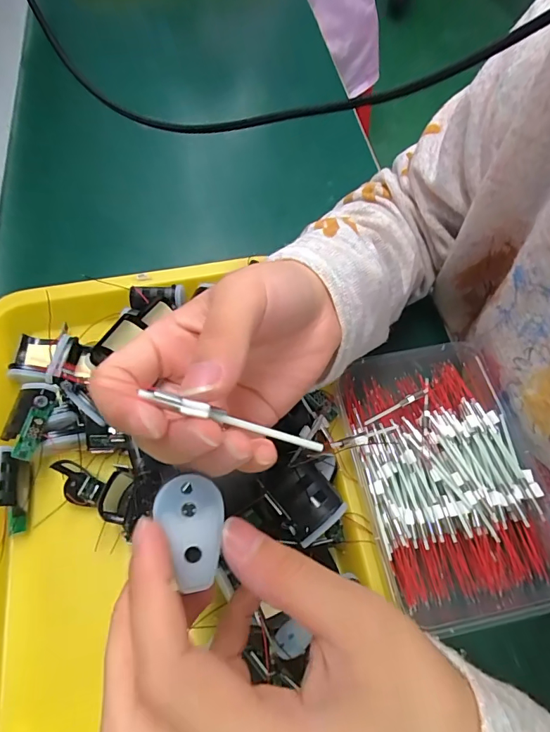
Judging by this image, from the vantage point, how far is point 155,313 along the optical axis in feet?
1.003

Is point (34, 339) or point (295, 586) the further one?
point (34, 339)

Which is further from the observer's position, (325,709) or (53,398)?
(53,398)

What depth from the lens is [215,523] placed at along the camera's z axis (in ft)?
0.450

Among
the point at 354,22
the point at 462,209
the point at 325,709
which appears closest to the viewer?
the point at 325,709

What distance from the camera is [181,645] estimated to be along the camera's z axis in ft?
0.341

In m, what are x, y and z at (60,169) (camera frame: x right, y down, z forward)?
(-0.245, -0.224, 0.478)

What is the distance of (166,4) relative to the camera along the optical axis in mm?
733

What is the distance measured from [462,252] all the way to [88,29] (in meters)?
0.822

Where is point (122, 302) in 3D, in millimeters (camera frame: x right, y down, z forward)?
(-129, -54, 352)

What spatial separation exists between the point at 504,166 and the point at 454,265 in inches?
2.96

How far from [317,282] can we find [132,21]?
834 mm

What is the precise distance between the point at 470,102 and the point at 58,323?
335mm

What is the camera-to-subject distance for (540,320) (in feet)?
0.771

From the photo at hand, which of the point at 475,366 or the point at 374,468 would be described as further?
the point at 475,366

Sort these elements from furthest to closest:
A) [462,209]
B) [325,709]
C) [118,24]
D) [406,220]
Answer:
[118,24], [406,220], [462,209], [325,709]

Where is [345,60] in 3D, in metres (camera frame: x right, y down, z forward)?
(0.179, -0.774, 1.058)

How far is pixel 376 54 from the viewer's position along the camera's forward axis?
1098 mm

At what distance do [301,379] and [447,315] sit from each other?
0.722ft

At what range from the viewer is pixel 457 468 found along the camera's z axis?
0.270 m

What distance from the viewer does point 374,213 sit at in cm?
27.4

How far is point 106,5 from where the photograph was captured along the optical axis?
0.710 meters

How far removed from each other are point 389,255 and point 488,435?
0.441ft
